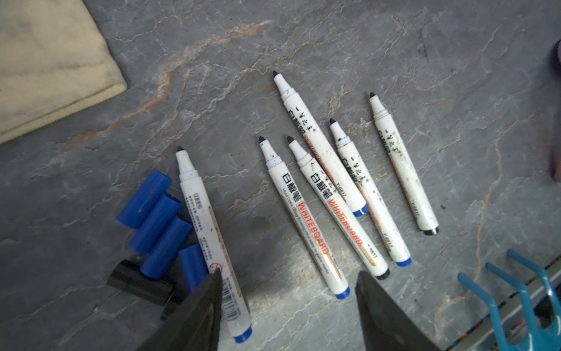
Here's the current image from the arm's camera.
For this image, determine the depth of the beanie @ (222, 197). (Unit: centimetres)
not in the image

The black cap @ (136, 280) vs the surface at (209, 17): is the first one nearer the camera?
yes

